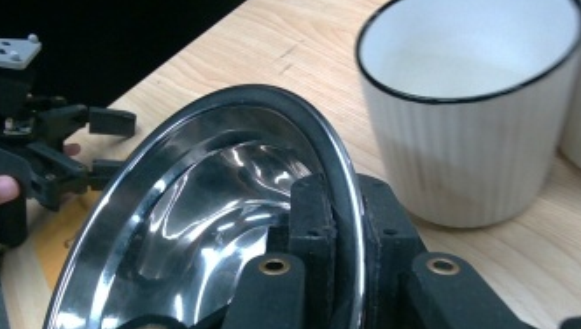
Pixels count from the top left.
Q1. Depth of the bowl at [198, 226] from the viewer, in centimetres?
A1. about 17.8 centimetres

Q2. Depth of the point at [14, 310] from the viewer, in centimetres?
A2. about 28.1 centimetres

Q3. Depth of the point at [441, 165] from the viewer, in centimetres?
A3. about 15.9 centimetres

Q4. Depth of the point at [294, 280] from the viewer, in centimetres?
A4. about 6.6 centimetres

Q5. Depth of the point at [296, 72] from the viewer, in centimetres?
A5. about 34.8 centimetres

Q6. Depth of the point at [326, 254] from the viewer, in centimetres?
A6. about 7.6 centimetres

